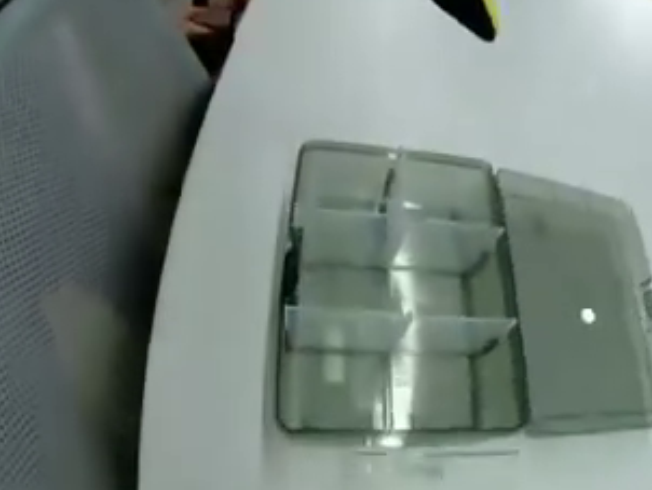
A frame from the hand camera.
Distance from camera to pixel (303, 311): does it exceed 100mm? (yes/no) Yes.
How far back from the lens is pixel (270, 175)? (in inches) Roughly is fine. 12in.
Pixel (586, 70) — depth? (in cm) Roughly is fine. 42cm.
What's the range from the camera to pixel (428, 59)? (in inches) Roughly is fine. 15in.
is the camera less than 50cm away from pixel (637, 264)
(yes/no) Yes.
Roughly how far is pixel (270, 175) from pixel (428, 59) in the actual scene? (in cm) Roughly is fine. 20cm.
